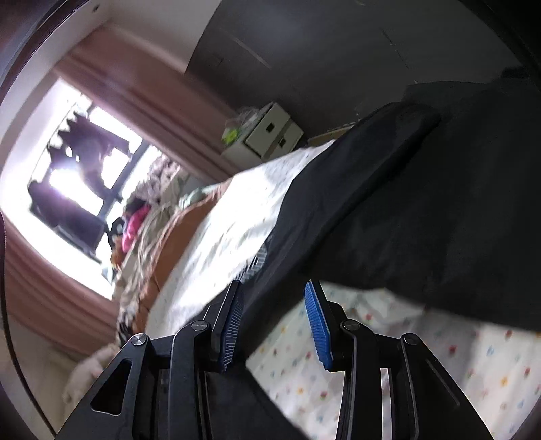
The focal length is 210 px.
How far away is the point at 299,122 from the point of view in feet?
4.237

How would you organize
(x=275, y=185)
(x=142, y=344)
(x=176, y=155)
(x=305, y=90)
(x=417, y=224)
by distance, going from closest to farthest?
(x=142, y=344)
(x=417, y=224)
(x=275, y=185)
(x=305, y=90)
(x=176, y=155)

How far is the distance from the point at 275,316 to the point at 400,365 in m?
0.200

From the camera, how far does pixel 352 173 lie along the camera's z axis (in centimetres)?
18.6

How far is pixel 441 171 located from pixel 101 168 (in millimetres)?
2065

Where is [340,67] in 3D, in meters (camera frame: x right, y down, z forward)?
(0.333, -0.822, 0.758)

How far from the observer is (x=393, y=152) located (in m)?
0.168

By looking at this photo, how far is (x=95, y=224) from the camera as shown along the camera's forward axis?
133.5 cm

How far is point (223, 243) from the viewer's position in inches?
18.47

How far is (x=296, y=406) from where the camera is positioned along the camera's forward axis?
15.2 cm

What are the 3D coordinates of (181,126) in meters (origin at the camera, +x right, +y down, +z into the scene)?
(-0.641, -0.737, 1.218)

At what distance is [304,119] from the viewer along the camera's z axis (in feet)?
4.074

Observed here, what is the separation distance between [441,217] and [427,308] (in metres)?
0.073

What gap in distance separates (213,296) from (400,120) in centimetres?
42.8

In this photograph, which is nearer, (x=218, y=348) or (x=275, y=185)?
(x=218, y=348)

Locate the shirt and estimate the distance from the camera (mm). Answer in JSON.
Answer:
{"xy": [389, 220], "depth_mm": 142}

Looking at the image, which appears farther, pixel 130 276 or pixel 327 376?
pixel 130 276

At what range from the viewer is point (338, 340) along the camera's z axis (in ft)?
0.227
